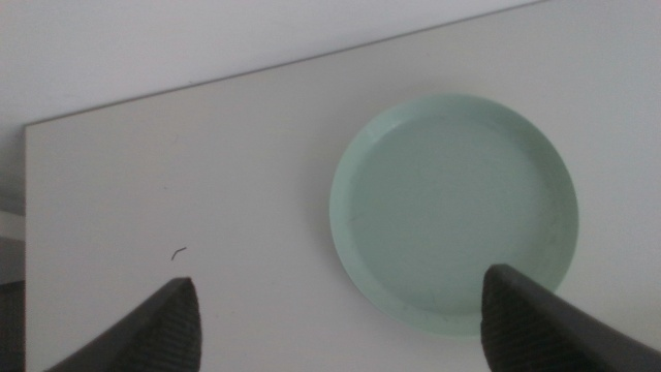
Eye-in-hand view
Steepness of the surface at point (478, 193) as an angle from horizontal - 3 deg
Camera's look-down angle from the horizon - 71 deg
